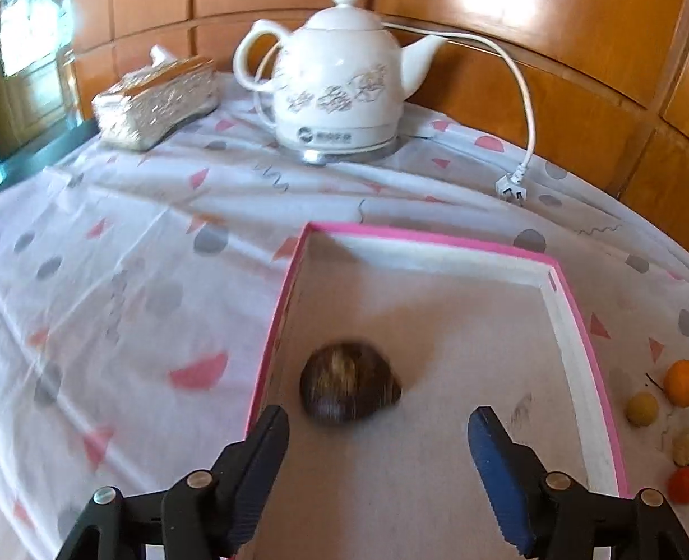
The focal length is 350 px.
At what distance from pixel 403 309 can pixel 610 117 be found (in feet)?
1.19

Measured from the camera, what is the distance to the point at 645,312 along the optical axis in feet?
0.79

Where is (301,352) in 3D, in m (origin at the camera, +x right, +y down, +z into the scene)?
(-0.025, 0.041, 0.191)

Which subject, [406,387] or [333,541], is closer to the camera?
[333,541]

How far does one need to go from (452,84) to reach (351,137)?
17.1 cm

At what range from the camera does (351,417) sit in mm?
152

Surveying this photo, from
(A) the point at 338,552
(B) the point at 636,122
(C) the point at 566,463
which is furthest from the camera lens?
(B) the point at 636,122

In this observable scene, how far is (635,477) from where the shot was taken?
136mm

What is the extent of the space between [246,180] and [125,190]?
0.15 metres

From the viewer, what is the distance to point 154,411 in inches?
6.39

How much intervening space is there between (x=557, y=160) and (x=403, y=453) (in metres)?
0.40

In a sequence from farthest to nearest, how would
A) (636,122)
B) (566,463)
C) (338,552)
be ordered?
(636,122), (566,463), (338,552)

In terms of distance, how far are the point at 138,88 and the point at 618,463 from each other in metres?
0.59

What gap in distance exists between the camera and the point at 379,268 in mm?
240

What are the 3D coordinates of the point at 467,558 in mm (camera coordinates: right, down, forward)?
(55, 129, 114)

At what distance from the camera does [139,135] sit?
381mm

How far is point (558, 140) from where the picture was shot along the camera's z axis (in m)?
0.35

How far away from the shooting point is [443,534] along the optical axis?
124 millimetres

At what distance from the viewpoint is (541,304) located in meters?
0.23

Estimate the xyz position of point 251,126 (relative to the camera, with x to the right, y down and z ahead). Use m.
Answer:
(-0.126, -0.206, 0.419)

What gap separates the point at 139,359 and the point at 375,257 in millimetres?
173

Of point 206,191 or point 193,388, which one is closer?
point 193,388

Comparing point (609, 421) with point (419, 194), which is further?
point (419, 194)
